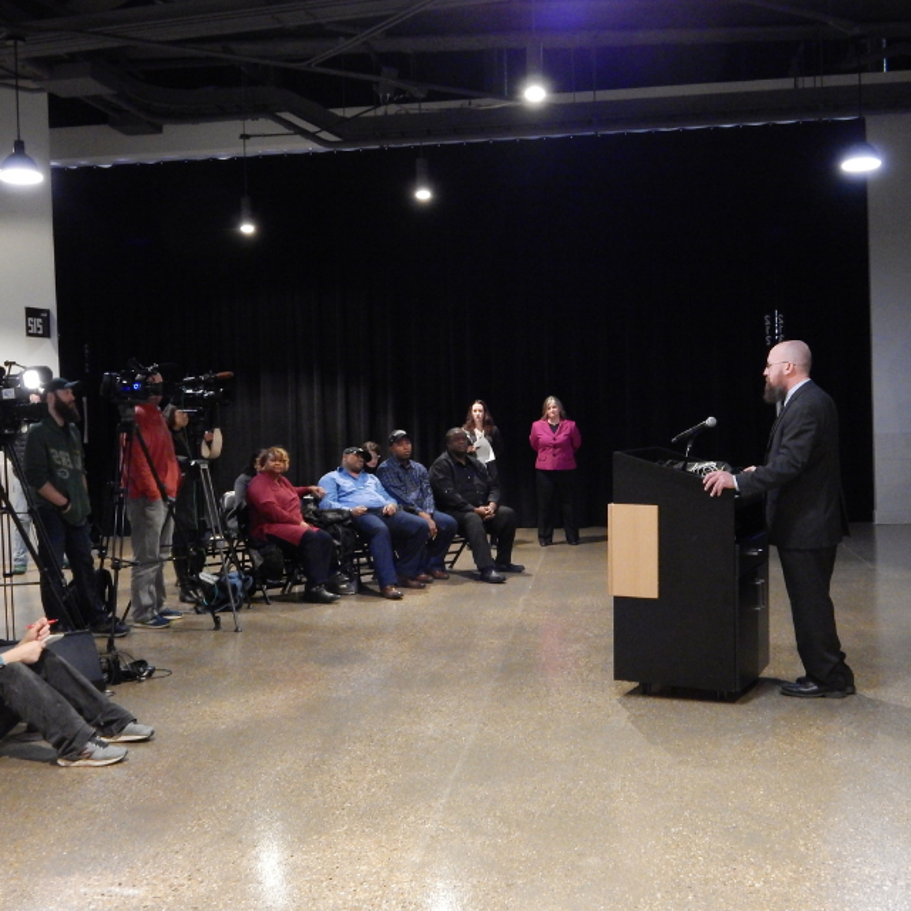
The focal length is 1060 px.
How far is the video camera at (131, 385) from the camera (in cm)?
560.5
